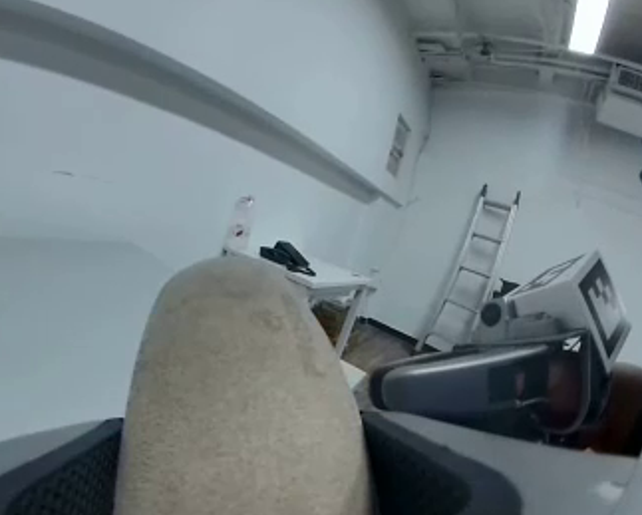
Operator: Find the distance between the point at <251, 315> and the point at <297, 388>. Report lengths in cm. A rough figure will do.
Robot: About 3 cm, straight-line.
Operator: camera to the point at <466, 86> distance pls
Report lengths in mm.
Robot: 3306 mm from the camera.
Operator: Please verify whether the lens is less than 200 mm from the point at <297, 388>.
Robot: Yep.
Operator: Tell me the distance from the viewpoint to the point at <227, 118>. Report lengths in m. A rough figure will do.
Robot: Approximately 1.30 m.
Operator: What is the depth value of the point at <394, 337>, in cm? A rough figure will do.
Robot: 340 cm or so.
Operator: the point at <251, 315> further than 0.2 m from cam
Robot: Nope.
